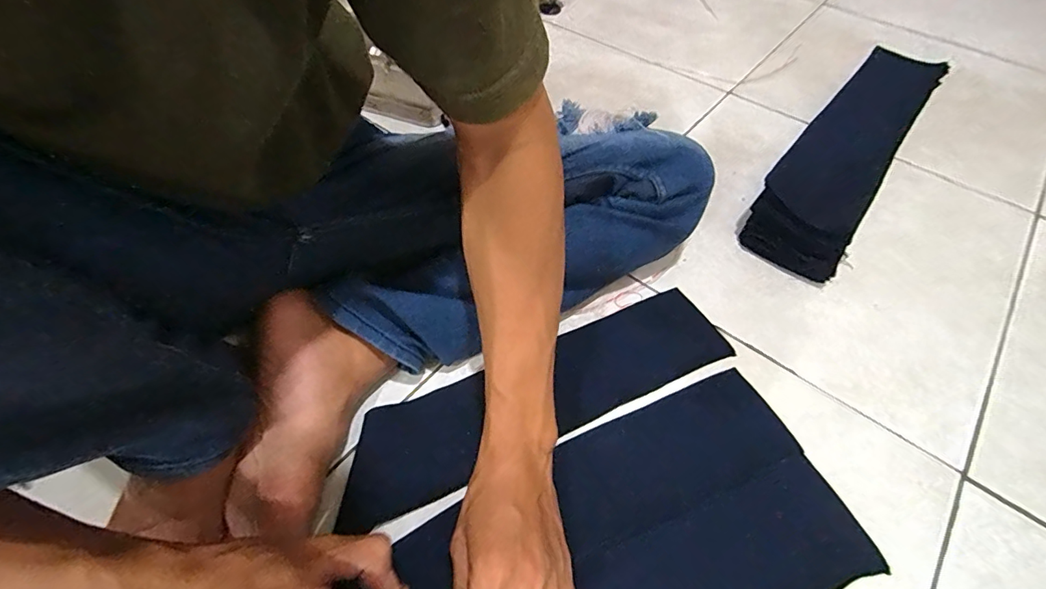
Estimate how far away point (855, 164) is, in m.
0.55
